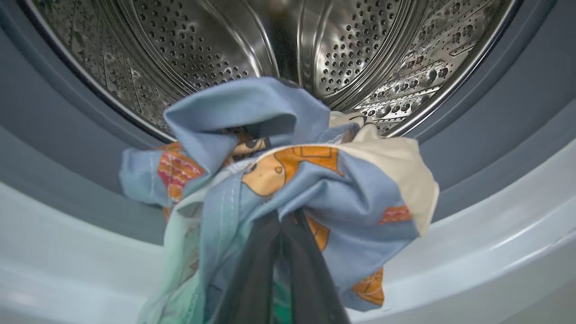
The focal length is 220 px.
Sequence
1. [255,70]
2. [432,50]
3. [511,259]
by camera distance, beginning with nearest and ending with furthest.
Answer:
[511,259] → [432,50] → [255,70]

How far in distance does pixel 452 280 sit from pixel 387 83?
1.114 ft

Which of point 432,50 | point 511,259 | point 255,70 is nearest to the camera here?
point 511,259

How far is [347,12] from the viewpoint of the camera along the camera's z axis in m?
0.38

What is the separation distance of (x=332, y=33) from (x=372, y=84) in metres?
0.12

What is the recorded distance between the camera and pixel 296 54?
1.319ft

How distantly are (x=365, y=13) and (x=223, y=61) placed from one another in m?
0.27

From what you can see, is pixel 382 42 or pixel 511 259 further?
pixel 382 42

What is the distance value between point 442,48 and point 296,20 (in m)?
0.23

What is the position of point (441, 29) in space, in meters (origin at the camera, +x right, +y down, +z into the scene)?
(0.228, -0.191, 0.318)

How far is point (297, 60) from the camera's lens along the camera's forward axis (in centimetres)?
40.8

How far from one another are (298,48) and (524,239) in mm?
385

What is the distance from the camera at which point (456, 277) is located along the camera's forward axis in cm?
15.9

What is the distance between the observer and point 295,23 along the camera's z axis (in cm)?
37.1

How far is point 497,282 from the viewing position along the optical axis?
0.501 feet

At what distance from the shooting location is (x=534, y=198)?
0.13 meters

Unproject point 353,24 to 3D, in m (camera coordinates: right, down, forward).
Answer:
(0.119, -0.238, 0.391)

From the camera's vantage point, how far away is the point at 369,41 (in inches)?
16.02

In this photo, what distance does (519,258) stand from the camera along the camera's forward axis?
14.6 centimetres

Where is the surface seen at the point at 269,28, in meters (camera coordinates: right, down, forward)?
(-0.029, -0.222, 0.375)

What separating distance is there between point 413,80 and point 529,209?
275 millimetres

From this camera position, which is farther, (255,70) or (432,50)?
(255,70)
